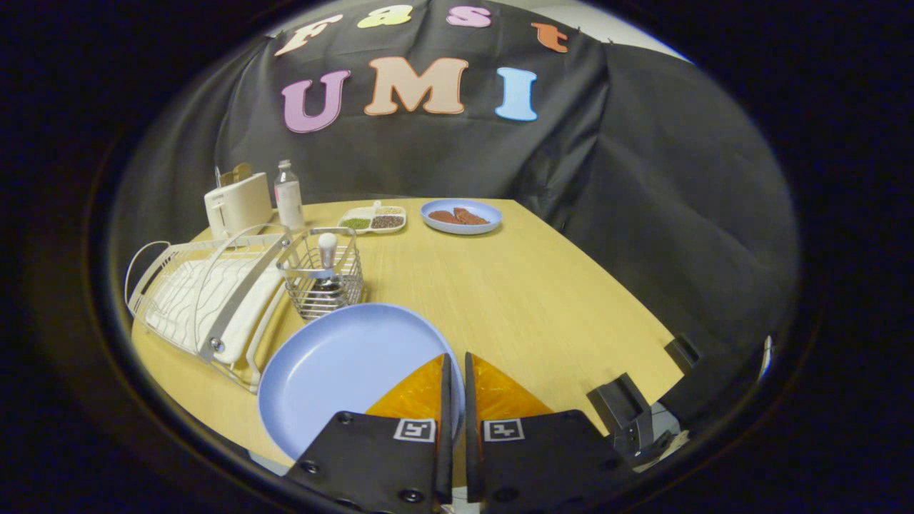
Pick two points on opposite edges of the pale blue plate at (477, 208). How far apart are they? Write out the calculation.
Actual size ~ 20.0 cm
Edge pixels: (419, 212), (500, 221)
Size in the image = sqrt((500 - 419)**2 + (221 - 212)**2) = 81 px
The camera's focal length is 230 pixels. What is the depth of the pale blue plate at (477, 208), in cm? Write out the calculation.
Depth = focal length * actual size / size in the image = 230 * 20.0 / 81 = 56.8 cm
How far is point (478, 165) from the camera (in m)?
0.777
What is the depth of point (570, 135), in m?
0.739
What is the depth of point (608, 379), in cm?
20.7
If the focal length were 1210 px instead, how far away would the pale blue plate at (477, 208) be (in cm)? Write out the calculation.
Depth = focal length * actual size / size in the image = 1210 * 20.0 / 81 = 298.8 cm
